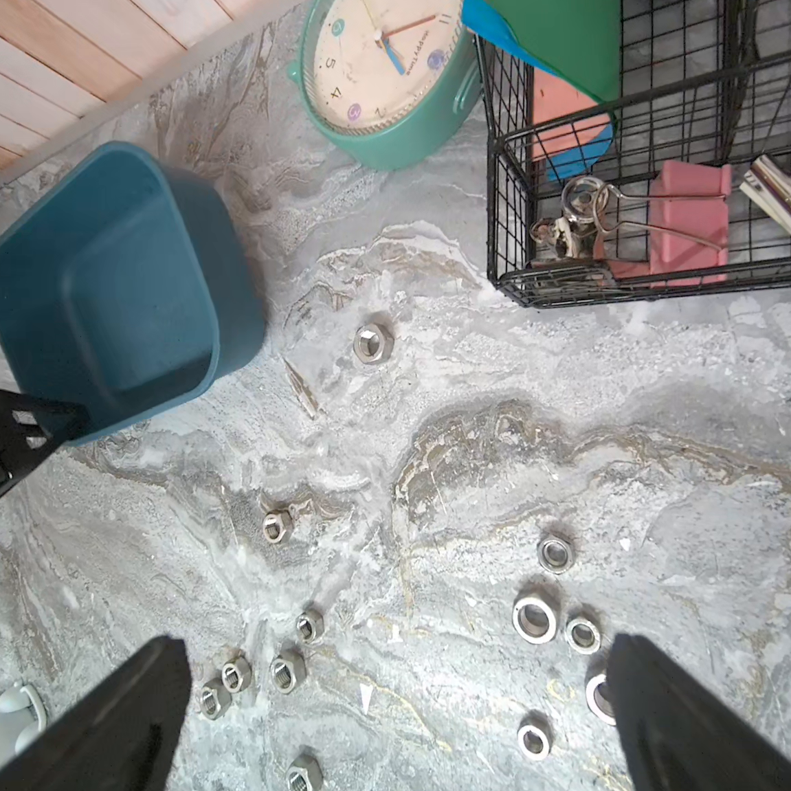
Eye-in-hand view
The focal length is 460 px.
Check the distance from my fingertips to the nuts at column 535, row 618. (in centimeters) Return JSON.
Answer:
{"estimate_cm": 19.8}
